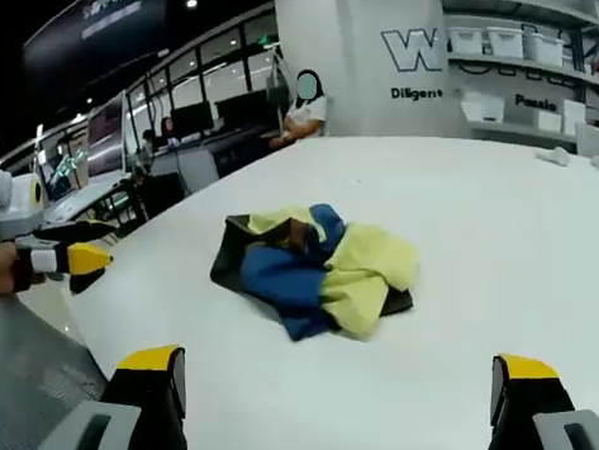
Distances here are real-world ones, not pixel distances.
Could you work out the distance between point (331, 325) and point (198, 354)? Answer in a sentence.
I'd say 14.0 centimetres.
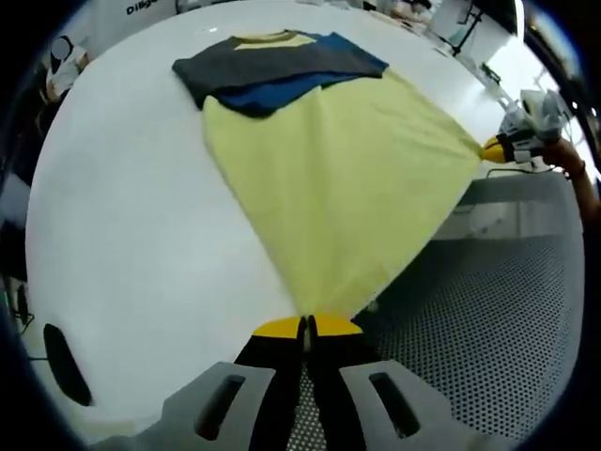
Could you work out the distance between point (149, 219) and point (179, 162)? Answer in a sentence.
I'd say 5.4 centimetres.
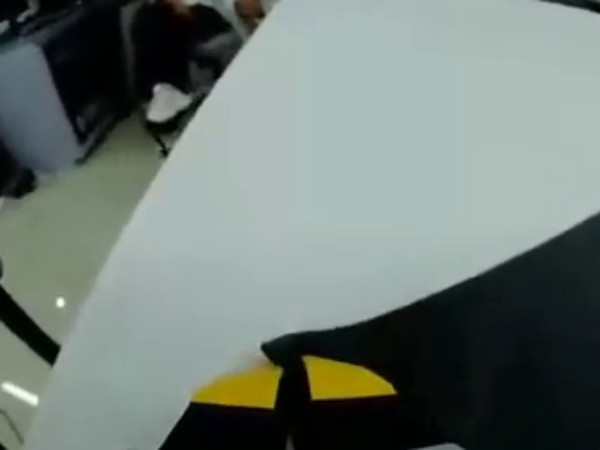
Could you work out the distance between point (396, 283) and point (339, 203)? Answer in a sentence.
I'd say 6.0 centimetres.
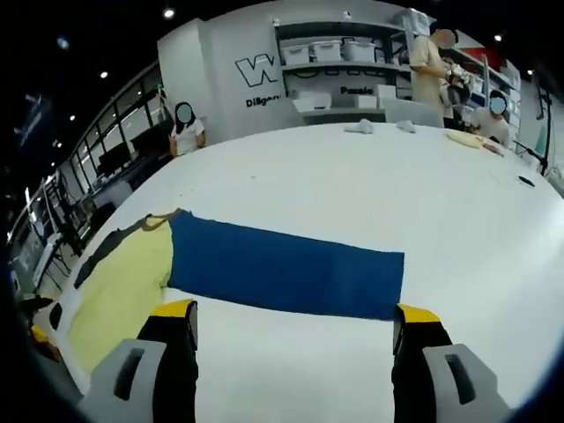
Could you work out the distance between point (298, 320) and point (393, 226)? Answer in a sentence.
I'd say 18.2 centimetres.
